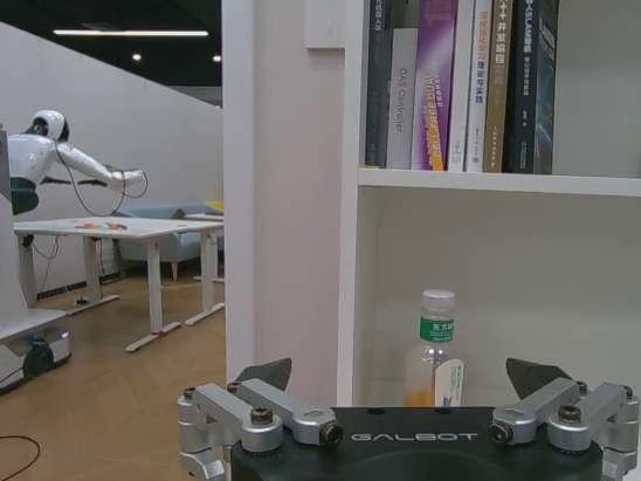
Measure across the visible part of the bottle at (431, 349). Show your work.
True size ≈ 4.2 cm
Edge pixels: (415, 345), (449, 354)
Apparent size = √((449 - 415)² + (354 - 345)²) = 35 px
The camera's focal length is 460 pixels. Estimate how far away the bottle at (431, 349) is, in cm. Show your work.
Depth = focal length × true size / apparent size = 460 × 4.2 / 35 = 55.2 cm
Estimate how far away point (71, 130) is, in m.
4.09
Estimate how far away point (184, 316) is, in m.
3.62
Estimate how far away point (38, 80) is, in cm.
383.3
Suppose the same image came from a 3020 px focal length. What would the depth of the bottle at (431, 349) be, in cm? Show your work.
Depth = focal length × true size / apparent size = 3020 × 4.2 / 35 = 362.4 cm
